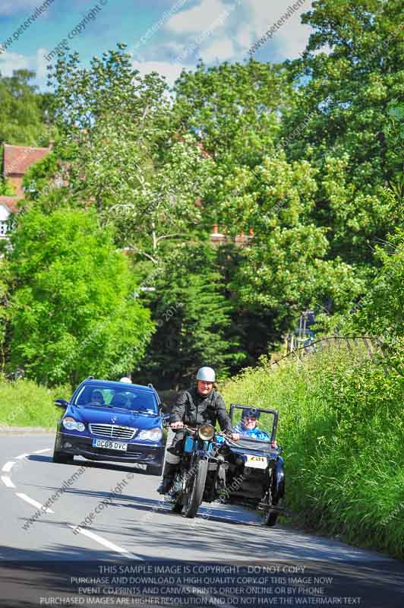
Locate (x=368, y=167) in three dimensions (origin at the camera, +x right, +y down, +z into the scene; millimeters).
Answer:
(6919, -5658, 47875)

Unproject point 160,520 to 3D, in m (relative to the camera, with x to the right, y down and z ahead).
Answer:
(-0.50, 2.62, 14.01)

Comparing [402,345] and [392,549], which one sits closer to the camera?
[392,549]

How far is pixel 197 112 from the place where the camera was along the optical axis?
223 ft

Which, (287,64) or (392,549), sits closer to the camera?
(392,549)

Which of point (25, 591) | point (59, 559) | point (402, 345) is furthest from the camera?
point (402, 345)

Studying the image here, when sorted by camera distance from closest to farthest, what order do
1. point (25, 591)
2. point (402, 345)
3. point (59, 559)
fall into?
point (25, 591), point (59, 559), point (402, 345)

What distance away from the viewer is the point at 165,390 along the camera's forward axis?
216 ft

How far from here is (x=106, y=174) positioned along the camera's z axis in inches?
2463

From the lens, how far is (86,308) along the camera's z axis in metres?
54.3

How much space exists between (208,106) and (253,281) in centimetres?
1957

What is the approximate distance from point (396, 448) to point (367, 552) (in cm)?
200

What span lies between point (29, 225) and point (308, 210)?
1434cm

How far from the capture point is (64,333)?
54.8m

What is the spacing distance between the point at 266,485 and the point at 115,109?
2028 inches

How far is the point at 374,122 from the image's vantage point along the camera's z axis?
46.6 m

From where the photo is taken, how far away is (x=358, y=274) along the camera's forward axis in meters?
48.7

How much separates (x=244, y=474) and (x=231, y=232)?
3984cm

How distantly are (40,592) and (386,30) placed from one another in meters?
42.5

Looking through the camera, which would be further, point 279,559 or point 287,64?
point 287,64

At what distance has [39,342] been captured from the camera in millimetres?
55469

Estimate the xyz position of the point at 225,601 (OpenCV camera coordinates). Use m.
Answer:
(0.18, 2.18, 8.45)

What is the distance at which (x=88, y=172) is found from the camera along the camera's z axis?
2491 inches
